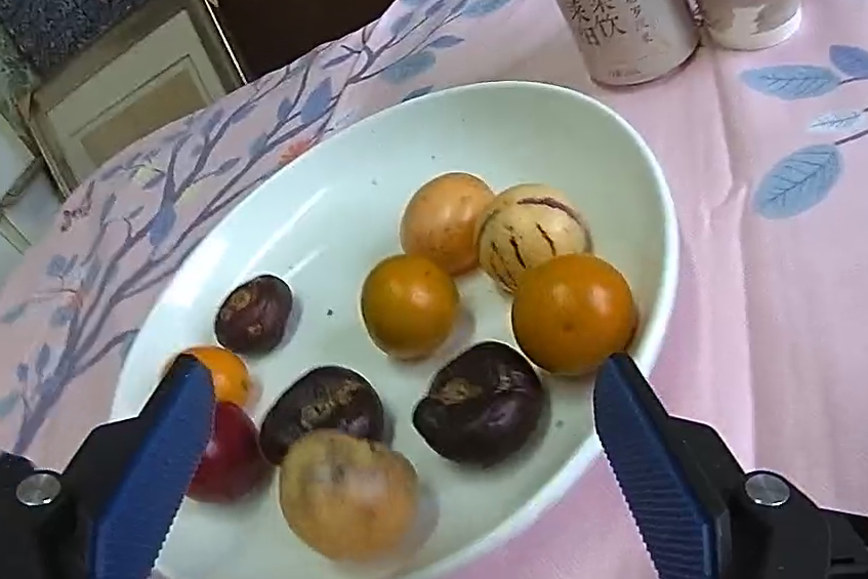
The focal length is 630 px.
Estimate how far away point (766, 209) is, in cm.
20.2
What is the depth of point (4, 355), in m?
0.463
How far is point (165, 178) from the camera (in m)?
0.535
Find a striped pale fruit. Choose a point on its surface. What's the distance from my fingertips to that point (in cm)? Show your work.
Where the fingertips would meet: pixel (412, 373), depth ~ 12.9 cm
Striped pale fruit: pixel (532, 237), depth ~ 21.4 cm
Forward = object depth - fingertip depth = 21.4 - 12.9 = 8.5 cm
Right of the fingertips ~ 4.2 cm
Down from the fingertips ~ -2.3 cm
Distance = sqrt(forward**2 + right**2 + down**2) = sqrt(8.5**2 + 4.2**2 + (-2.3)**2) = 9.8 cm
